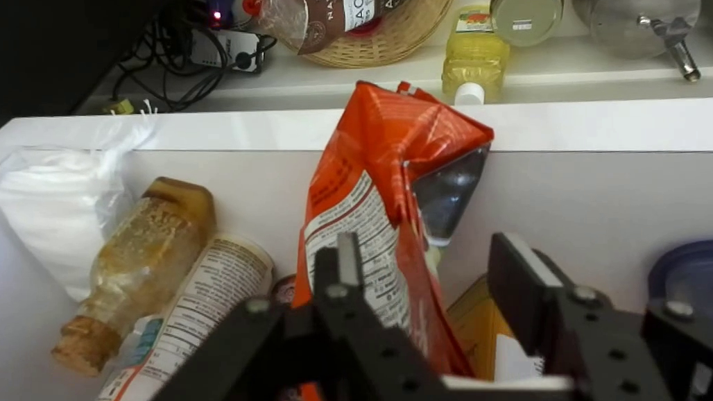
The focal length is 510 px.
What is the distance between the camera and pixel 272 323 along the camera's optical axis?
0.364 ft

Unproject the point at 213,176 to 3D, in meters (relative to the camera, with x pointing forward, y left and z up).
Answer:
(0.299, 0.085, 0.014)

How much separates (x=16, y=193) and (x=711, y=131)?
0.365 m

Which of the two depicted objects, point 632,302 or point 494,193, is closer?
point 494,193

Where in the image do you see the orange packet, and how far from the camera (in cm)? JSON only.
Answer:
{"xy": [365, 198], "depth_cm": 20.7}

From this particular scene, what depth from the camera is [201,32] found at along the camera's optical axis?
2.384ft

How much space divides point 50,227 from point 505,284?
0.279 m

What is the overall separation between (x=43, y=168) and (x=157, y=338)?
0.129 metres

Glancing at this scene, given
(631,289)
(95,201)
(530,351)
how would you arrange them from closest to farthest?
(530,351)
(631,289)
(95,201)

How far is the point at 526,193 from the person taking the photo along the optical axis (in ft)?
0.813

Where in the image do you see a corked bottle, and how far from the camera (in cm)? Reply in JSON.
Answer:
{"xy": [150, 254], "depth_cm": 27.3}

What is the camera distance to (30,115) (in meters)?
0.385

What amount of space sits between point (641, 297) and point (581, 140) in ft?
0.335

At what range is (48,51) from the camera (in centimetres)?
39.9

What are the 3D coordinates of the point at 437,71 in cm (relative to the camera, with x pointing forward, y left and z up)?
(67.0, -10.4, 16.7)

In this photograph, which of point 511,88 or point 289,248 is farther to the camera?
point 511,88

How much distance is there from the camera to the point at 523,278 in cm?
14.8

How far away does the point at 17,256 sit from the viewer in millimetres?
330

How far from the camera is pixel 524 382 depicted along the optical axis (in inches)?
4.04
